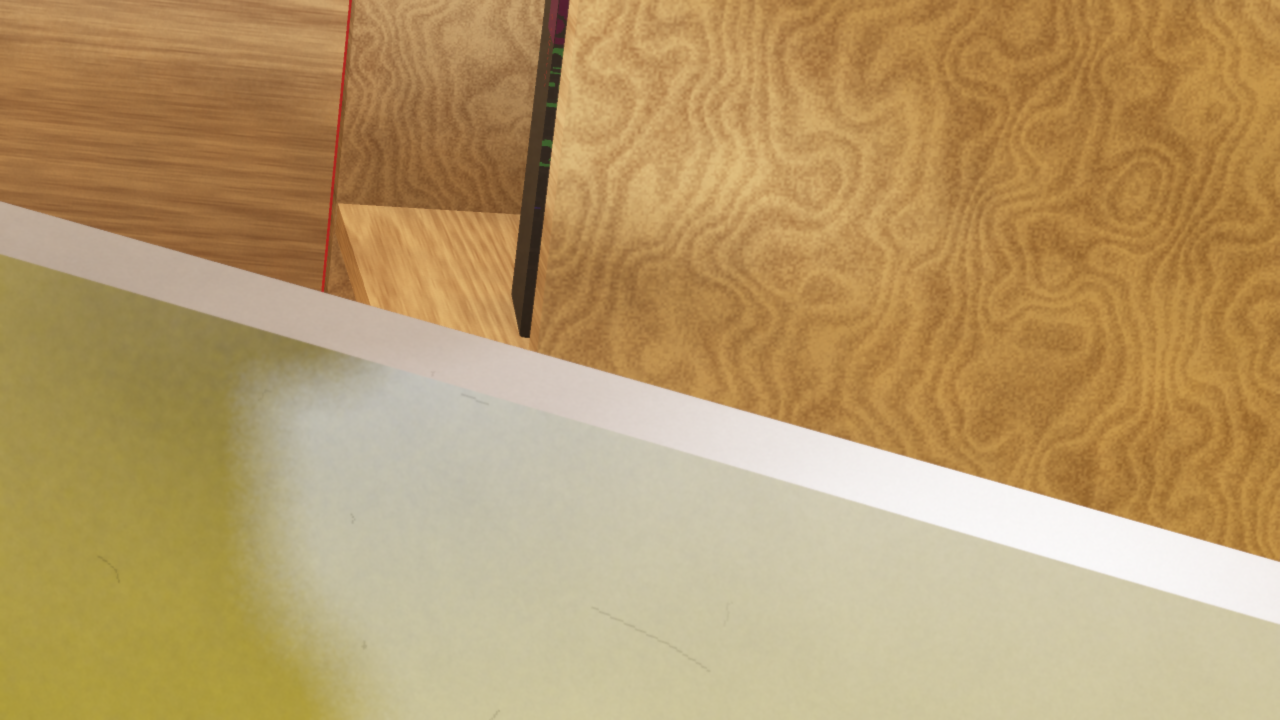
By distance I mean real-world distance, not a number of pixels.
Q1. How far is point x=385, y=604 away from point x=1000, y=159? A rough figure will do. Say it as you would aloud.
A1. Thirty centimetres.

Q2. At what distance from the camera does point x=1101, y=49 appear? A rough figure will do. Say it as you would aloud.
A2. Seventy-four centimetres.

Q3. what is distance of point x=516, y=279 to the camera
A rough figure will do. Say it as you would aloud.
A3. One hundred two centimetres.

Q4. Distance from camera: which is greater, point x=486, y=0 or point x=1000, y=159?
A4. Point x=486, y=0.

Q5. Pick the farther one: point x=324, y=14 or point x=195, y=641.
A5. Point x=324, y=14.

